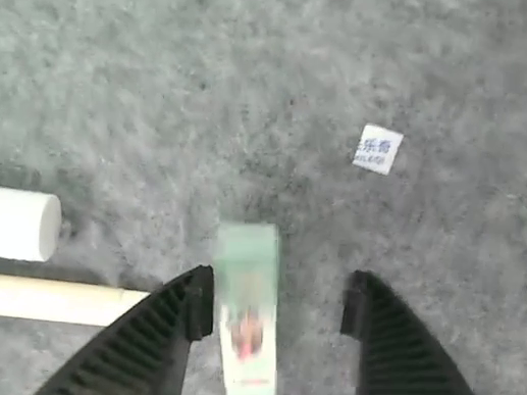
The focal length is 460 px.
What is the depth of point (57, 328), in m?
0.159
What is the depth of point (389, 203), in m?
0.152
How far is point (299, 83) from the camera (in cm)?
14.2
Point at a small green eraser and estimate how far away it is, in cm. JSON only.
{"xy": [241, 337], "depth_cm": 13.5}
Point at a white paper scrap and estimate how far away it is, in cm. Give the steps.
Pixel: (379, 143)
Opposite edges: (370, 169), (384, 129)
Apparent span = sqrt((384 - 370)^2 + (169 - 129)^2) = 42 px
Actual span ≈ 1.3 cm
Distance from the camera = focal length * actual span / apparent span = 460 * 1.3 / 42 = 14.2 cm
